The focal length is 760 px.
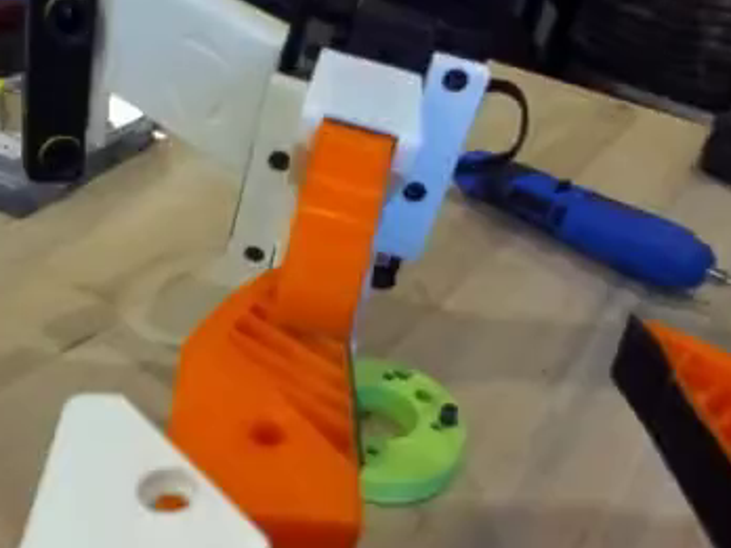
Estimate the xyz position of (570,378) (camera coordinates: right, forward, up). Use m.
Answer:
(0.121, 0.474, -0.063)

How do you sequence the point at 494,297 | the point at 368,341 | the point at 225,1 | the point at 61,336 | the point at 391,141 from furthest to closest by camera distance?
the point at 494,297, the point at 368,341, the point at 61,336, the point at 225,1, the point at 391,141

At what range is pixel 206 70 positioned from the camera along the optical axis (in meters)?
0.274

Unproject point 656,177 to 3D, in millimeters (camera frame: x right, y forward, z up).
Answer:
(267, 755, 89)

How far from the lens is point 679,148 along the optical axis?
0.830 metres

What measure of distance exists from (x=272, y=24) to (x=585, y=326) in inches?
13.19

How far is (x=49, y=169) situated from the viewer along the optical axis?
0.331 m

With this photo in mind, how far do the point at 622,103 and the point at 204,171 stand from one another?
20.77 inches

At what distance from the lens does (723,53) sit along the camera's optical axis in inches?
66.13

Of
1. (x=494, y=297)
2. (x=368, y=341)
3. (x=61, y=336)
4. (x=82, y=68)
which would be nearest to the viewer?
(x=82, y=68)

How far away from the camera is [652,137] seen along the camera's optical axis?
0.842 metres

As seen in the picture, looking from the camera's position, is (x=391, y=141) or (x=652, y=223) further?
(x=652, y=223)

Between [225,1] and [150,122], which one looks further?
[150,122]

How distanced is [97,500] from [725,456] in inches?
4.16

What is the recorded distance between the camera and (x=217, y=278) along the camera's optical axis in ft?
1.613

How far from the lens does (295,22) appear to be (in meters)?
0.240

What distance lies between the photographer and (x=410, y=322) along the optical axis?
1.616 feet

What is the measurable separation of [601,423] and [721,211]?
35.1 centimetres

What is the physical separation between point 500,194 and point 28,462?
0.425 metres

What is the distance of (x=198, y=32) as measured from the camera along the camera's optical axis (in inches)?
10.64

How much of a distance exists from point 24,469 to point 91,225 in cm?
22.4

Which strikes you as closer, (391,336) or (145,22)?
(145,22)

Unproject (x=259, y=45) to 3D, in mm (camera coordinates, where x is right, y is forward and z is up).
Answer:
(-36, 260, 78)
